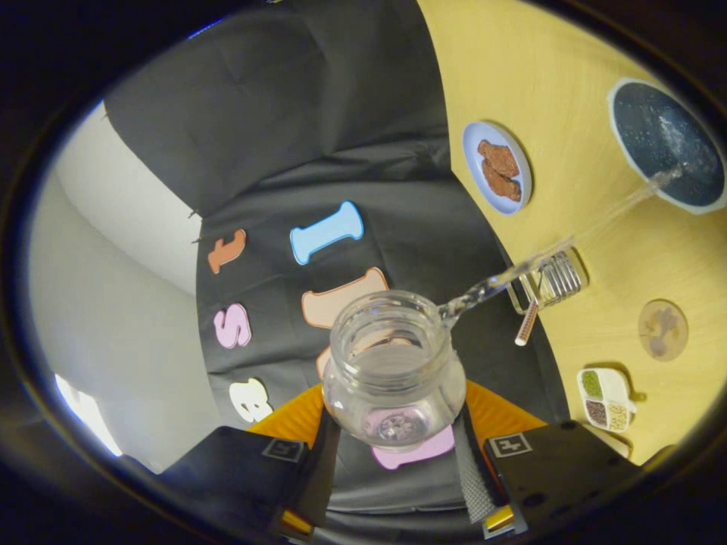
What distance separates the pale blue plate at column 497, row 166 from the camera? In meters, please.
0.344 m
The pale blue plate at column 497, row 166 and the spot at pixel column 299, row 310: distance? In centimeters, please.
76.8 cm
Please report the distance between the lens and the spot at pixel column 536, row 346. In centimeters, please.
51.0 cm
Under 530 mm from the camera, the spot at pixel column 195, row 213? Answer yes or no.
no
